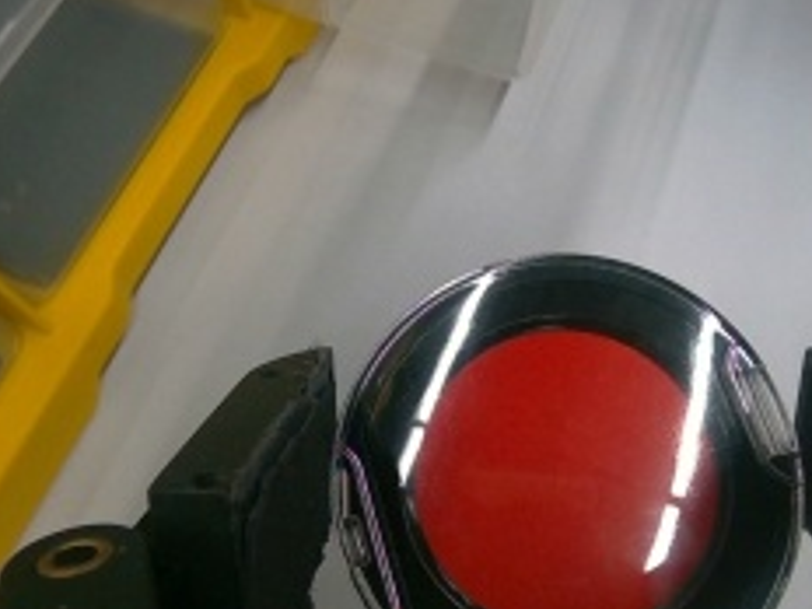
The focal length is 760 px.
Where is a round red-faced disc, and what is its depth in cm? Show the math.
Location: (565, 481)
Edges: (434, 417), (700, 550)
Size in pixels = sqrt((700 - 434)**2 + (550 - 417)**2) = 297 px
Actual size ~ 3.2 cm
Depth = focal length * actual size / size in pixels = 760 * 3.2 / 297 = 8.2 cm
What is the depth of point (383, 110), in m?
0.272
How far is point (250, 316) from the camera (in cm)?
23.9
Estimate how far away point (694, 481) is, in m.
0.083
